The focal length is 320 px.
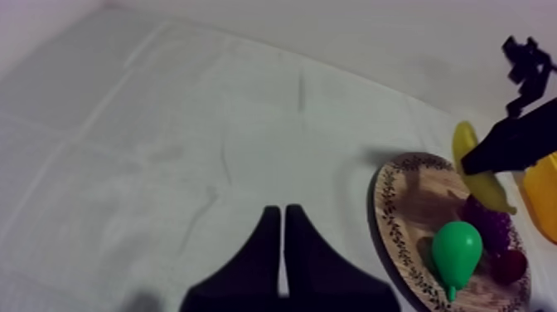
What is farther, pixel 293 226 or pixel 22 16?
pixel 22 16

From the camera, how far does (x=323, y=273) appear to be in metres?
0.07

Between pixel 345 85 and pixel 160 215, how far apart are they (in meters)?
0.43

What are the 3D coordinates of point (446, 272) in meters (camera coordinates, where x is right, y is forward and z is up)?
(0.186, 0.304, -0.126)

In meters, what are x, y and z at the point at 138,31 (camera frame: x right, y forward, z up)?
(-0.267, 0.538, 0.243)

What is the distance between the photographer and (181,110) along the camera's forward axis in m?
0.43

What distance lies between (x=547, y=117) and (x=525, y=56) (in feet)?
0.44

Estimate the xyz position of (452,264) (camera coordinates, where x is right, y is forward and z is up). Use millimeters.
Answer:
(190, 300, -116)

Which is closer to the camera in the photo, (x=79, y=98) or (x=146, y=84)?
(x=79, y=98)

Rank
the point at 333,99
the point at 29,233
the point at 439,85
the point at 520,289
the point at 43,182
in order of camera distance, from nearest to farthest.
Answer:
the point at 29,233 → the point at 43,182 → the point at 520,289 → the point at 333,99 → the point at 439,85

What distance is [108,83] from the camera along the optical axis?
0.43m

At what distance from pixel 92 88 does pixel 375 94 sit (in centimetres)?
51.5

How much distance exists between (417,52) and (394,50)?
0.05 m

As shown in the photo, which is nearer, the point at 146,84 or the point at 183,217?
the point at 183,217

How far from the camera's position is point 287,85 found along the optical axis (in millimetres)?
539

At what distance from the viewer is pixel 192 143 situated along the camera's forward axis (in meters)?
0.39

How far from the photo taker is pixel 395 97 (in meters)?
0.64

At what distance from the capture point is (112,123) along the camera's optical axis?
377 millimetres

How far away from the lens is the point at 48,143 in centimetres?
32.7

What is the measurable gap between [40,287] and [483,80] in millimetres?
880

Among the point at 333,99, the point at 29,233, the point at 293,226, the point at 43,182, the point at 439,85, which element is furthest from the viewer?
the point at 439,85

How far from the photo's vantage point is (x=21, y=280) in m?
0.22

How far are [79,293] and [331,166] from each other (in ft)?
1.11
